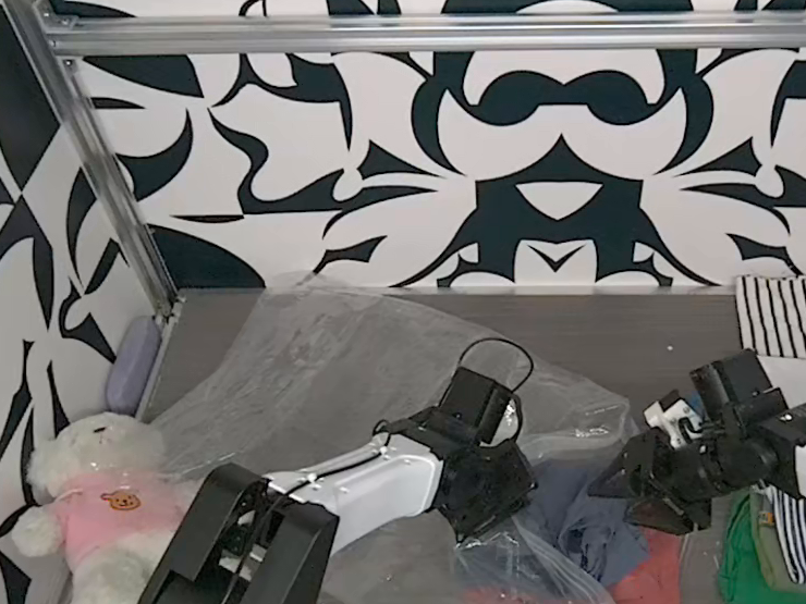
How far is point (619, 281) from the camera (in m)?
1.26
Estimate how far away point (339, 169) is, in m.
1.11
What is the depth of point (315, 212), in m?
1.16
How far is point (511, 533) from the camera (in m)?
0.90
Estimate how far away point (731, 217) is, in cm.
117.3
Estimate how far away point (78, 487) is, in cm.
90.8
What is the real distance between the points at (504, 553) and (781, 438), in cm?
35.3
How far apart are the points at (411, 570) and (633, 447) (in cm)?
29.2
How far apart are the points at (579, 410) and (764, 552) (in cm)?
25.9
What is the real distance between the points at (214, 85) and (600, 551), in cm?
72.5
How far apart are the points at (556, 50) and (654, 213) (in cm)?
28.7
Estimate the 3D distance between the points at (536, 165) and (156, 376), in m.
0.61
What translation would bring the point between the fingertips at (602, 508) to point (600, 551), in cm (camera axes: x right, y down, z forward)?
-0.3, 4.3, -0.8
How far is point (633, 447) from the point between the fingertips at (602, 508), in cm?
8.9
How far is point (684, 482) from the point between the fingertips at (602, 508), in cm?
11.7
